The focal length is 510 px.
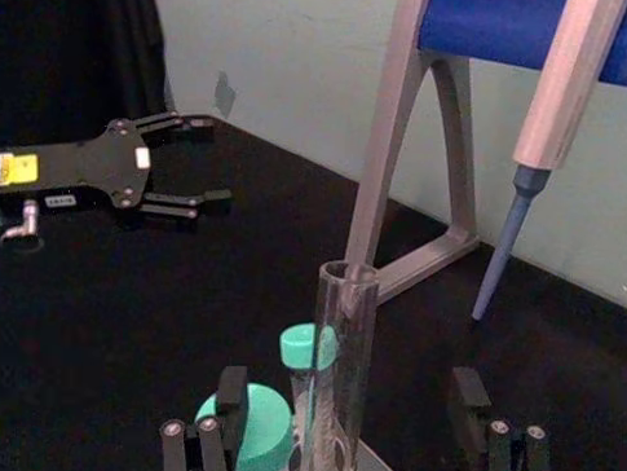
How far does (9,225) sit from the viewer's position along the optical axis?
344 millimetres

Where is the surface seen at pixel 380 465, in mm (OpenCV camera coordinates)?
(29, 99, 221)

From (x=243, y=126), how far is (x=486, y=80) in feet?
1.472

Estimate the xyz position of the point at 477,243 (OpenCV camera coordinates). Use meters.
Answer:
(0.158, 0.008, 0.487)

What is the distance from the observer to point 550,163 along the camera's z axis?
0.821 ft

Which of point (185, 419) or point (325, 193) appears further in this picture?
point (325, 193)

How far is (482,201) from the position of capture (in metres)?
0.488

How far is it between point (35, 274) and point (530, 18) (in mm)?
451

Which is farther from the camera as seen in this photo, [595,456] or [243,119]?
[243,119]

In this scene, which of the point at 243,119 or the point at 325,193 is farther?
the point at 243,119

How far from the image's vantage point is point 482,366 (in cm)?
36.0

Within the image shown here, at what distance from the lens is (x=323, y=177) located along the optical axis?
0.642 meters

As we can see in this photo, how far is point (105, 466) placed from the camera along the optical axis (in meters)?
0.300

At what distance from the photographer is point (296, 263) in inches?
18.88

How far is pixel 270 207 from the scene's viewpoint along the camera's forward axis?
576 mm

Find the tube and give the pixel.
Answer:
[343, 362]

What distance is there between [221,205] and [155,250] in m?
0.182

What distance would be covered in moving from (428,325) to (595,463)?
14.4 cm
